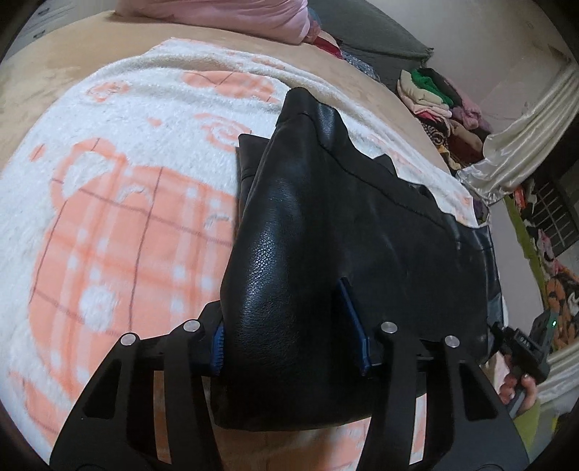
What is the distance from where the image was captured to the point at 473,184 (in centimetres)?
136.5

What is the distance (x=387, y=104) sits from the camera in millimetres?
866

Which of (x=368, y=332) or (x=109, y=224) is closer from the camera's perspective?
(x=368, y=332)

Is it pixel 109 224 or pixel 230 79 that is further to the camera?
pixel 230 79

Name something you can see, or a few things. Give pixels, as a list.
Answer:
- black leather garment [326,225]
- shiny cream fabric [514,145]

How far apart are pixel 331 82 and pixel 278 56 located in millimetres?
180

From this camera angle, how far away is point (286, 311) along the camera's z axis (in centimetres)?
9.1

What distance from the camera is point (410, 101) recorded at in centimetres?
129.4

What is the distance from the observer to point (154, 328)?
0.318ft

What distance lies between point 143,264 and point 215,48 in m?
0.463

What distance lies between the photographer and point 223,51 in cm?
32.7

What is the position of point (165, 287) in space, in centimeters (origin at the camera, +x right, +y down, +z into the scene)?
(-7.2, 3.3, 11.3)

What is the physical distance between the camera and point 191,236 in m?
0.137

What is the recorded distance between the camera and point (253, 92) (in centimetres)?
26.9

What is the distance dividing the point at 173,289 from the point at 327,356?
0.092 meters

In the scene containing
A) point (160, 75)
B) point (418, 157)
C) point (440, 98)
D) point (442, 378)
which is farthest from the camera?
point (440, 98)

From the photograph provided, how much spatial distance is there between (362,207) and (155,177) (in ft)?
0.530

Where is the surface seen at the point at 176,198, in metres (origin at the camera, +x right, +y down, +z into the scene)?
(-0.081, -0.024, 0.144)
